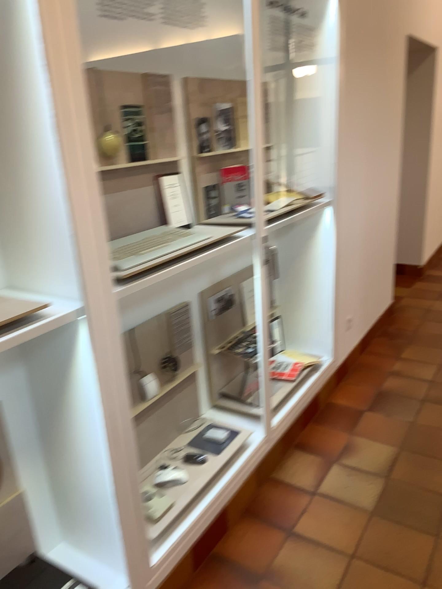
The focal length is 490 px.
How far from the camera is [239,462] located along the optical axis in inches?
84.7

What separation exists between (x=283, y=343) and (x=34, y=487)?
5.94 feet

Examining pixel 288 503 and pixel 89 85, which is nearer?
pixel 89 85

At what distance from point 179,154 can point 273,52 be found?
96cm

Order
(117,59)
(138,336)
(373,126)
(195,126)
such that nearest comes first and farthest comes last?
(117,59)
(138,336)
(195,126)
(373,126)

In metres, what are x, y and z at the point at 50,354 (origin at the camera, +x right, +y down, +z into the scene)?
(-0.51, 0.20, 1.48)

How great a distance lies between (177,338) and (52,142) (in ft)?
4.27

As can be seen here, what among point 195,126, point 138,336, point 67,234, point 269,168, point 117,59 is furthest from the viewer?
point 269,168

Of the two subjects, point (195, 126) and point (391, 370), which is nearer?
point (195, 126)

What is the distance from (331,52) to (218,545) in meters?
2.32

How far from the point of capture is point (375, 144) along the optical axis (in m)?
3.02

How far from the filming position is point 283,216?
8.16 ft

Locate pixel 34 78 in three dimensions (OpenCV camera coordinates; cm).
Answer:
(-42, -48, 112)

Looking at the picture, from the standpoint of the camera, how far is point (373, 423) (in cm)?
263

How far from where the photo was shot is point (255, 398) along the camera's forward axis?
2479 mm

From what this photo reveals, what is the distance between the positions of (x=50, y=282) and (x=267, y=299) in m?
1.15

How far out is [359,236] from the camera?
10.4ft

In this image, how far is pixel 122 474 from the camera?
4.78 feet

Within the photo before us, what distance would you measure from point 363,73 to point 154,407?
89.6 inches

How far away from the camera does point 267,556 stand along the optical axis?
1867 mm

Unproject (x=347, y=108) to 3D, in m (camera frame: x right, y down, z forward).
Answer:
(0.77, -1.09, 2.96)

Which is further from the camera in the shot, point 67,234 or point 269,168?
point 269,168

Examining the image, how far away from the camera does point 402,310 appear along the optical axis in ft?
13.6
